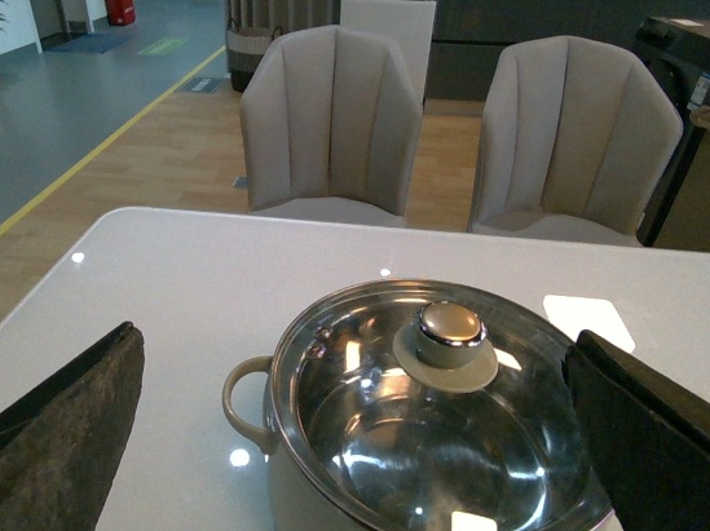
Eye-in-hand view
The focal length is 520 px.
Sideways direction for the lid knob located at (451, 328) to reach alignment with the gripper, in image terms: left.
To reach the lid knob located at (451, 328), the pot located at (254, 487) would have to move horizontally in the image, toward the right.
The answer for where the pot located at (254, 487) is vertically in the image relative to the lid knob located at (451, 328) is down.
